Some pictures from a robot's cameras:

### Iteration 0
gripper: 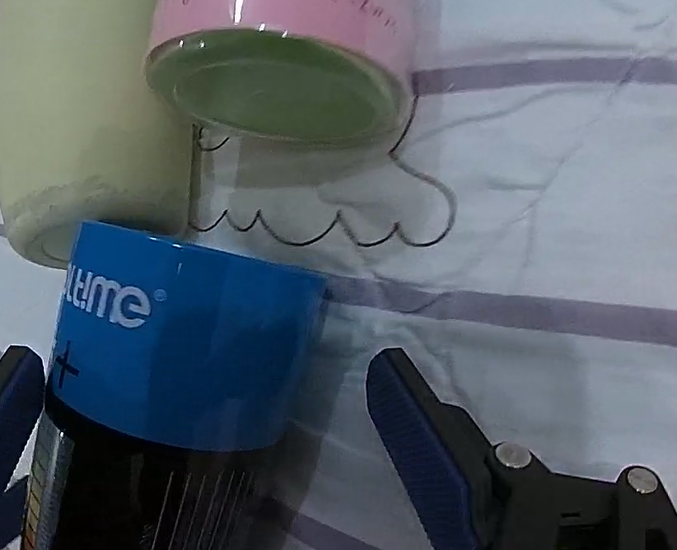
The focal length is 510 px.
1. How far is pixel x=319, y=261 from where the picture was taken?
Approx. 14.2 centimeters
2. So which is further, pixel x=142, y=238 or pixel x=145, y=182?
Pixel x=145, y=182
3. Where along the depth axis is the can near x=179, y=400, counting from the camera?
Approx. 9.4 centimeters
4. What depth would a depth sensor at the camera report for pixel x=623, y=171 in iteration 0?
Approx. 10.3 centimeters

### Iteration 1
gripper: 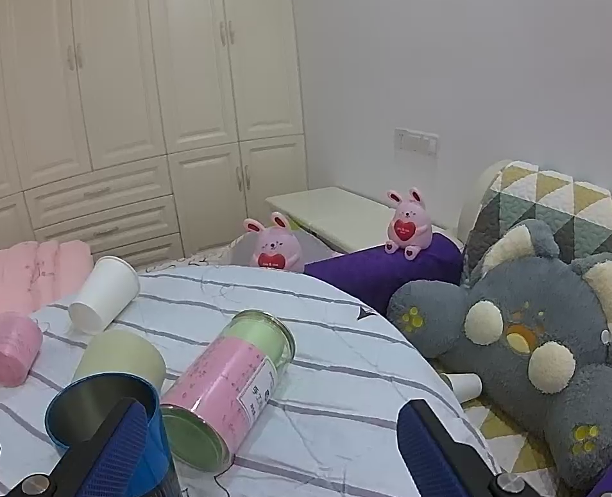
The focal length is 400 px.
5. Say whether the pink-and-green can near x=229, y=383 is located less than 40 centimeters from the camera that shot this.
Yep
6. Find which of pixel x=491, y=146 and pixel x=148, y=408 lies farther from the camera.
Pixel x=491, y=146

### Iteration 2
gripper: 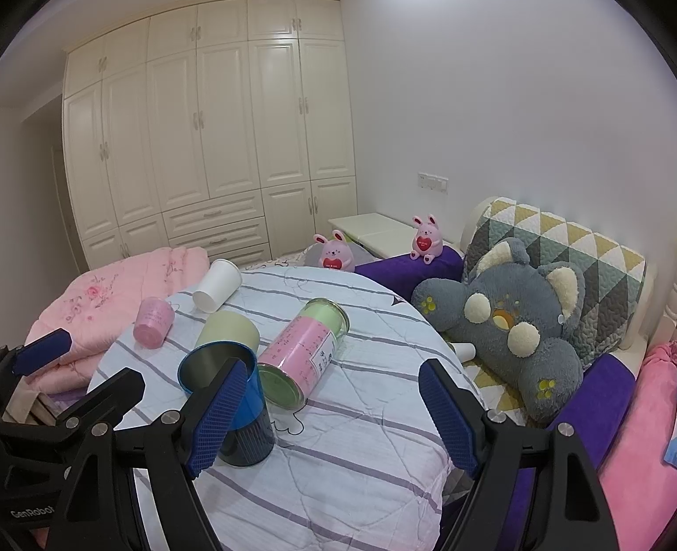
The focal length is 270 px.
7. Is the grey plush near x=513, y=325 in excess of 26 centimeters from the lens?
Yep
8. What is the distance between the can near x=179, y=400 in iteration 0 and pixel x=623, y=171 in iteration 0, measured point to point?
Approx. 10.8 centimeters
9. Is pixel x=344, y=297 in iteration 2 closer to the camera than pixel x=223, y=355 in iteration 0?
Nope
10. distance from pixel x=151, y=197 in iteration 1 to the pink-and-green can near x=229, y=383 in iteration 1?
Approx. 188.1 centimeters
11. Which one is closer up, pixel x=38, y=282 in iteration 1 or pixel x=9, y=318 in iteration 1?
Pixel x=9, y=318 in iteration 1
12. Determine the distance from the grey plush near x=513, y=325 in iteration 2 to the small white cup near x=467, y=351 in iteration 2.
Approx. 16.4 centimeters
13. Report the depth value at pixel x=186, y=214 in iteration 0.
Approx. 15.6 centimeters
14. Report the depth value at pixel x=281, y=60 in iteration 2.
Approx. 155.0 centimeters
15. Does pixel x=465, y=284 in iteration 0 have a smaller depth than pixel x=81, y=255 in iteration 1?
Yep
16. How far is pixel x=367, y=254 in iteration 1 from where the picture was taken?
Approx. 94.3 centimeters
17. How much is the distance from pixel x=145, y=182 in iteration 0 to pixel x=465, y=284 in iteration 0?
Approx. 9.3 centimeters
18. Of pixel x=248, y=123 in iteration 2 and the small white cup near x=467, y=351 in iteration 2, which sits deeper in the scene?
Pixel x=248, y=123 in iteration 2
